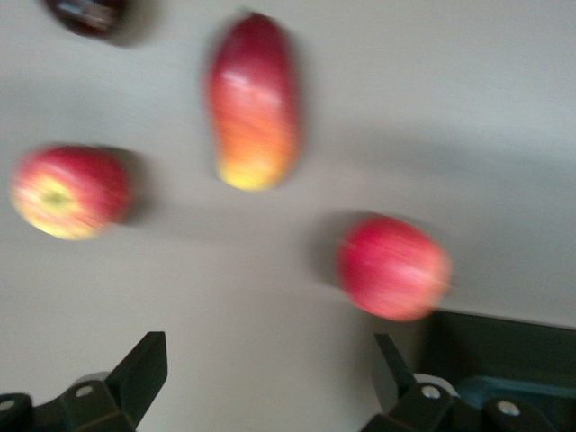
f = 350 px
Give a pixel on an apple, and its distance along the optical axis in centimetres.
67,193, 24.6cm

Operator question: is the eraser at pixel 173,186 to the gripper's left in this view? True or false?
Eraser not found.

